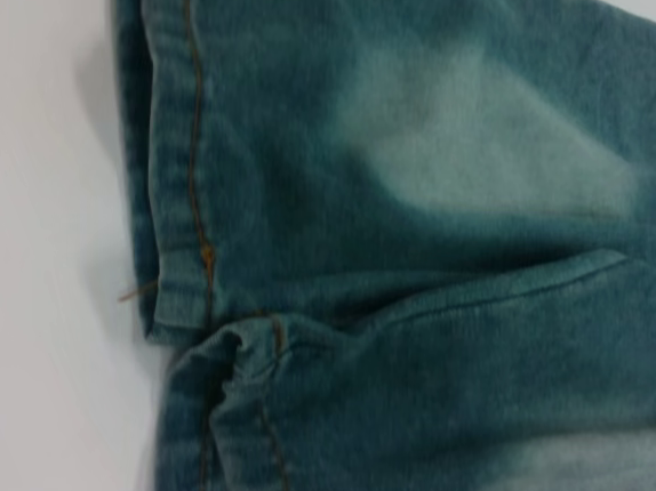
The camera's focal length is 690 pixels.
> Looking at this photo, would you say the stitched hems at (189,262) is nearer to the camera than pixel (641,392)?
Yes
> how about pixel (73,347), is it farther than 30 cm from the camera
No
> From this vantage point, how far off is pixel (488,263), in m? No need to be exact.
0.27
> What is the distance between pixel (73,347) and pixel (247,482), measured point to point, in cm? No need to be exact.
6
